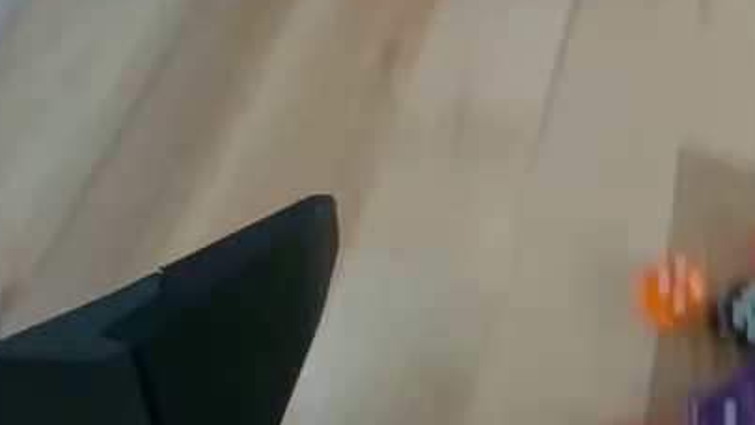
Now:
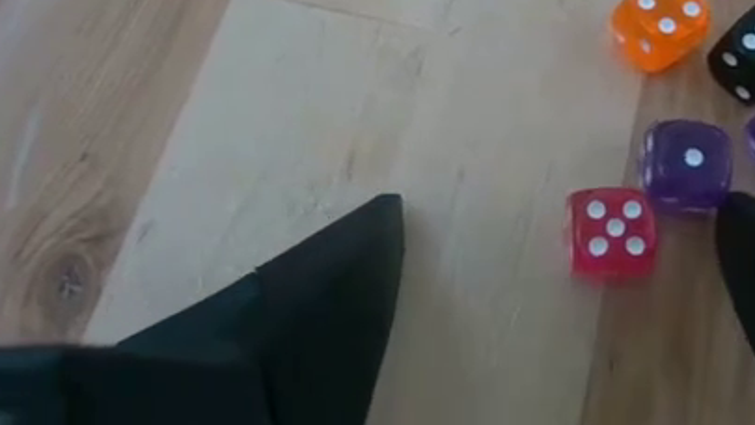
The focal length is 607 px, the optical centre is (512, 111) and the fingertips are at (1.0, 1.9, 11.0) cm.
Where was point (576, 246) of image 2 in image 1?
out of view
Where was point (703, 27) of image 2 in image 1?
[702, 292]
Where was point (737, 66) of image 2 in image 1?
[728, 334]
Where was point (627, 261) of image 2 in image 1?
out of view
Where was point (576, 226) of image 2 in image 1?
out of view
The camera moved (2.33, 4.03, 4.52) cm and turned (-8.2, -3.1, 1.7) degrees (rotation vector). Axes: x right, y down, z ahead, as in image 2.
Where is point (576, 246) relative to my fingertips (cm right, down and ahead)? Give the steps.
Same point in image 1: out of view, so can't triangulate
Depth by eye: about 10.2 cm
Right of the camera = (x - centre x) * depth / focal length = (576 - 512) * 10.2 / 607 = 1.1 cm
Down from the camera = (y - centre y) * depth / focal length = (246 - 111) * 10.2 / 607 = 2.3 cm
From the fingertips = (right, down, depth) - fingertips = (1.1, 2.3, 10.2) - (1.0, 1.9, 11.0) = (0.1, 0.4, -0.8) cm
Between the fingers? yes
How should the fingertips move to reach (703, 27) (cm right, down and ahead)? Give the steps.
Same point in image 1: (702, 292)
Lens distortion: small
With the camera's turn undone = (702, 292) rotated by (8.2, 3.1, -1.7) degrees = (736, 197)
Shift in y = 197 - 27 = 170 px
Pixels from centre = 197 - 111 = 86 px
Depth = (focal length * move down - pixels from centre * move ahead) / shift = (607 * 4.03 - 86 * 4.52) / 170 = (2446.21 - 388.72) / 170 = 2057.49 / 170 = 12.1 cm
Right of the camera = (x - centre x) * depth / focal length = (703 - 512) * 12.1 / 607 = 3.8 cm
Down from the camera = (y - centre y) * depth / focal length = (27 - 111) * 12.1 / 607 = -1.7 cm
From the fingertips = (right, down, depth) - fingertips = (3.8, -1.7, 12.1) - (1.0, 1.9, 11.0) = (2.8, -3.6, 1.1) cm
Between the fingers? no
